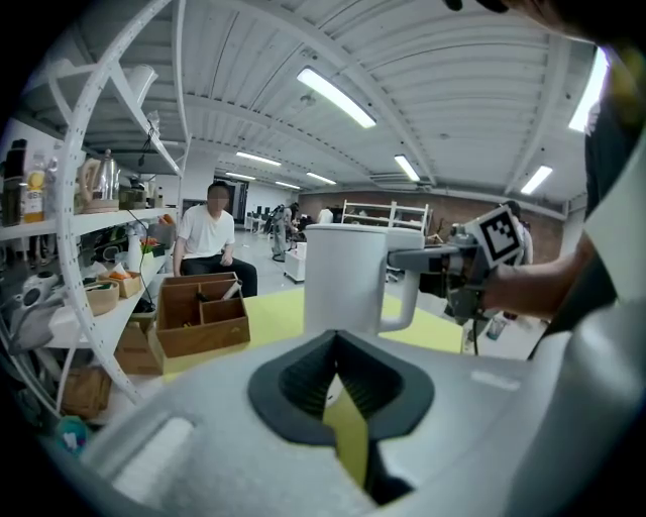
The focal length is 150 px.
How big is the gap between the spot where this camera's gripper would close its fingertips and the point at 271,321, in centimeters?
36.1

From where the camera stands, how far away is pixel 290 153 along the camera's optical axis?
12.610 feet

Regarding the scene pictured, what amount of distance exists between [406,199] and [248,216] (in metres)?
5.42

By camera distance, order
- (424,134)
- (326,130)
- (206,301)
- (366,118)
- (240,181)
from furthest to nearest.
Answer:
1. (240,181)
2. (326,130)
3. (424,134)
4. (366,118)
5. (206,301)

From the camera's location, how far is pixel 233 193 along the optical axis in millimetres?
4702

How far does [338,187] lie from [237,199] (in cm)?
372.7

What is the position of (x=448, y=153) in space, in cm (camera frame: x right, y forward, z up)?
(234.8, 222.0, 201.3)

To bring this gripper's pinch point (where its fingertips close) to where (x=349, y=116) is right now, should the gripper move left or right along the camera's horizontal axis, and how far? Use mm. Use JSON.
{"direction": "right", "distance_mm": 321}

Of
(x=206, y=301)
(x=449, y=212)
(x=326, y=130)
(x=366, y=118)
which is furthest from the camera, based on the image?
(x=449, y=212)

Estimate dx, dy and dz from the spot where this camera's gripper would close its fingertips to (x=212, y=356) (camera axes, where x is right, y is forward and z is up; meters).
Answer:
(-0.252, 0.126, -0.158)

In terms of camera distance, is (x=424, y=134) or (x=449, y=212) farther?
(x=449, y=212)

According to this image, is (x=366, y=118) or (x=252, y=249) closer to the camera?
(x=366, y=118)

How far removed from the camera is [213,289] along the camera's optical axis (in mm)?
316

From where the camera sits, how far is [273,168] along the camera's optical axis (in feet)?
15.32

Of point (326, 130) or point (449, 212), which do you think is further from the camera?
point (449, 212)

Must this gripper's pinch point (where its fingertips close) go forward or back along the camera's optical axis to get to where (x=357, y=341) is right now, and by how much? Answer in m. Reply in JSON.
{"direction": "back", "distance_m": 0.021}

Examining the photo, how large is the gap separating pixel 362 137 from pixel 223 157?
4.52 metres

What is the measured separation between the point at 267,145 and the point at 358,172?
2.63 m

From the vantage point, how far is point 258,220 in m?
5.09

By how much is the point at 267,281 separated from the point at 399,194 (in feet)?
14.95

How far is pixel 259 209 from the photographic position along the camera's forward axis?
16.681 feet

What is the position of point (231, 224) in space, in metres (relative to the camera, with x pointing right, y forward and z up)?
(-0.916, 1.266, 0.289)

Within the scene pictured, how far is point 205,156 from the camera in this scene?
3628mm

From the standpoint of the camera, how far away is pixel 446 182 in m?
3.44

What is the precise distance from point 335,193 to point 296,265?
4.24 metres

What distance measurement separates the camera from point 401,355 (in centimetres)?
6.4

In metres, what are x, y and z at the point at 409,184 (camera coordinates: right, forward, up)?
(2.326, 3.942, 2.093)
